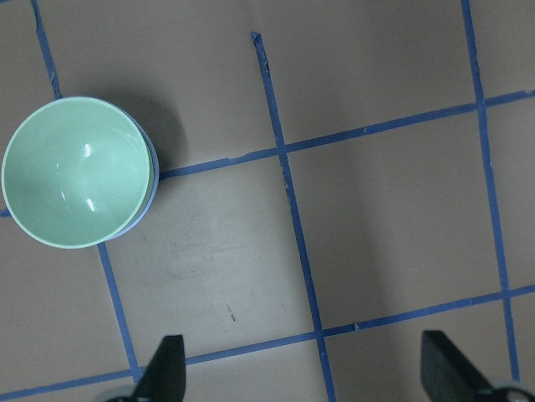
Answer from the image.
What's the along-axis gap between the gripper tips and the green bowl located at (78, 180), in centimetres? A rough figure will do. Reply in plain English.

The gripper's remaining advance to be level with the green bowl located at (78, 180) is 30cm.

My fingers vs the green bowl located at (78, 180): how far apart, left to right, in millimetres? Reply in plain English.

In the left-right direction, the green bowl located at (78, 180) is displaced from the claw by 234mm to the left.

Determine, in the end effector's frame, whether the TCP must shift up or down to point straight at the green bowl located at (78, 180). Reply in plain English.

In the gripper frame, pointing straight at the green bowl located at (78, 180) requires the gripper to move up.

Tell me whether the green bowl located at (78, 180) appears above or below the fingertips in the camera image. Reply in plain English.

In the camera image, the green bowl located at (78, 180) is above the fingertips.

